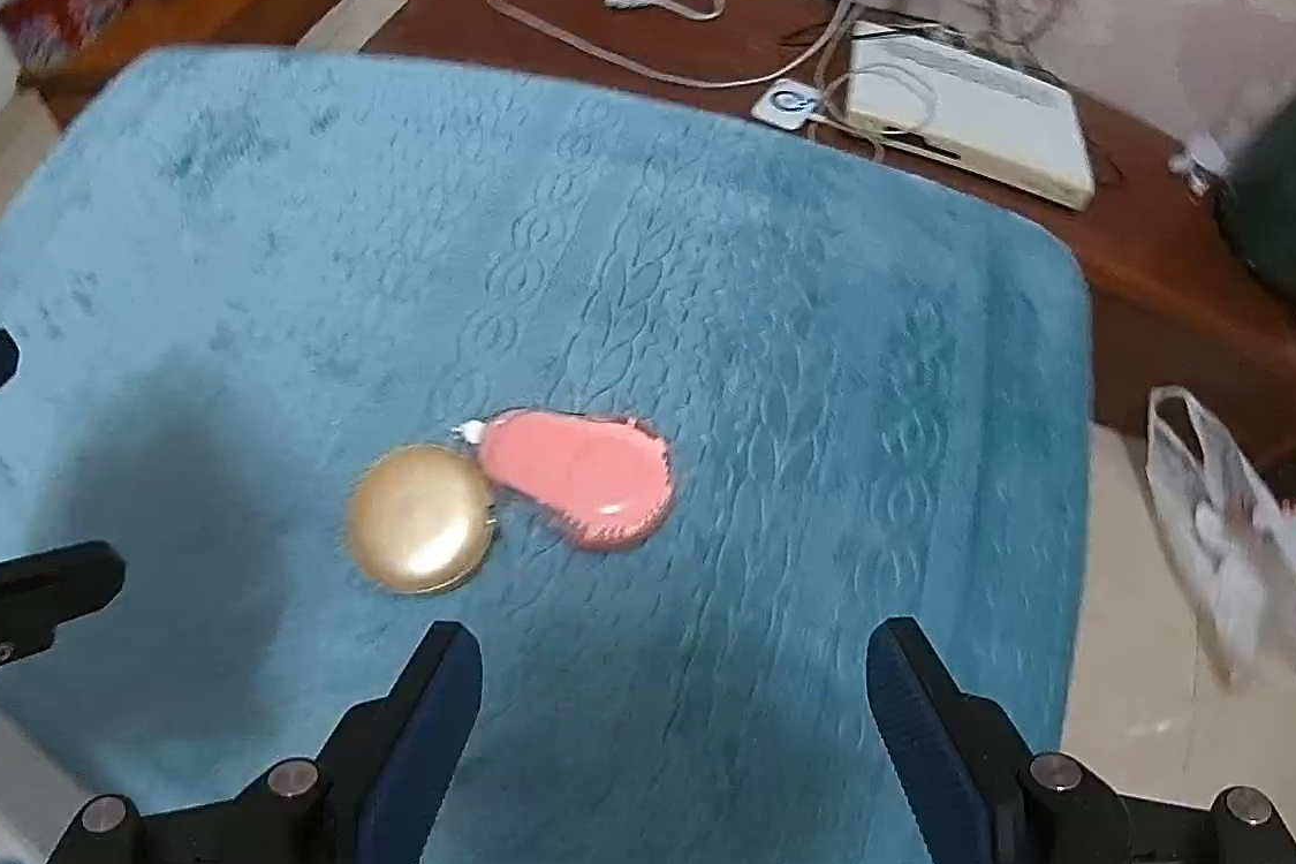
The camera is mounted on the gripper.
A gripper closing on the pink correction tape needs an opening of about 0.04m.
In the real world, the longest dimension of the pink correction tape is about 0.07m.
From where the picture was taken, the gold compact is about 0.23m away.
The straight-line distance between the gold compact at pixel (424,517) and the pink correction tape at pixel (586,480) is 0.06m.
